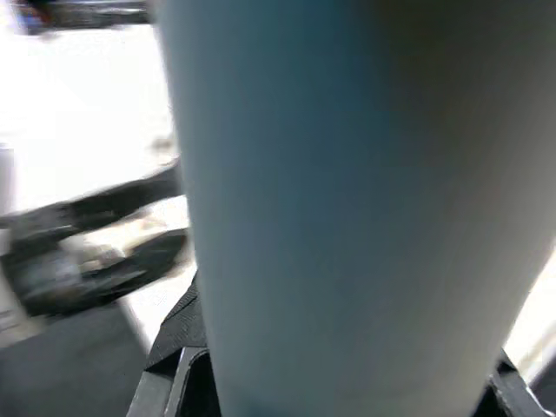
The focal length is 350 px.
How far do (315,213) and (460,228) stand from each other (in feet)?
0.064

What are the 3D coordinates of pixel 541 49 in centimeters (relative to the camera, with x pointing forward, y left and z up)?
(4.2, -3.2, 1.8)

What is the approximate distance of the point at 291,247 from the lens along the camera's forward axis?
0.050 meters

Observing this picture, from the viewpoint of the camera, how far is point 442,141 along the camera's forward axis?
0.044 metres

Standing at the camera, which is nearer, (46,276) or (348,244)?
(348,244)

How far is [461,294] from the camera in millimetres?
53

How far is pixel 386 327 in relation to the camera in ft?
0.181

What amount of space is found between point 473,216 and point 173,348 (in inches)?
2.21

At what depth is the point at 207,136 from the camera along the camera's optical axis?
0.165 ft

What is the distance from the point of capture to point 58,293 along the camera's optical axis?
0.189m

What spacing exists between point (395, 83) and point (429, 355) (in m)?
0.044

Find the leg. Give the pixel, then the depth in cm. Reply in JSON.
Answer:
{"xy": [347, 199], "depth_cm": 4.7}

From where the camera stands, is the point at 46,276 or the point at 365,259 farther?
the point at 46,276

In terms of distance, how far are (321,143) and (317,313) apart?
0.027 metres

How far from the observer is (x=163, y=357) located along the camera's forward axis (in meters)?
0.065

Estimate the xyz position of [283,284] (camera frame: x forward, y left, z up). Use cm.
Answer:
(5.3, -0.1, -1.2)

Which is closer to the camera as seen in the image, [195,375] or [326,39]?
[326,39]

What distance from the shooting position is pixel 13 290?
0.178m
